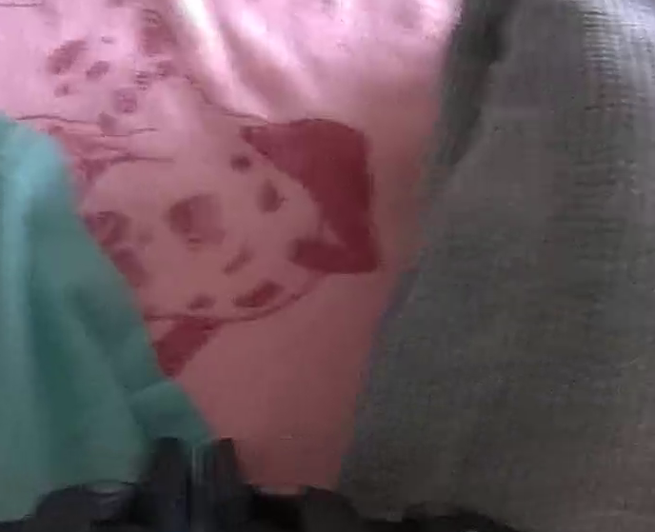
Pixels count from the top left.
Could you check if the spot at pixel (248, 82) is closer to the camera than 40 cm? yes
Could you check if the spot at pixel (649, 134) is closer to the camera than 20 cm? yes
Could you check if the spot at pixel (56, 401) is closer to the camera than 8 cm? no
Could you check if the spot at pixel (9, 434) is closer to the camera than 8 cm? no
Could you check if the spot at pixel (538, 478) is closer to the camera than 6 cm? no
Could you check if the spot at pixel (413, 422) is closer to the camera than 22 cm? yes
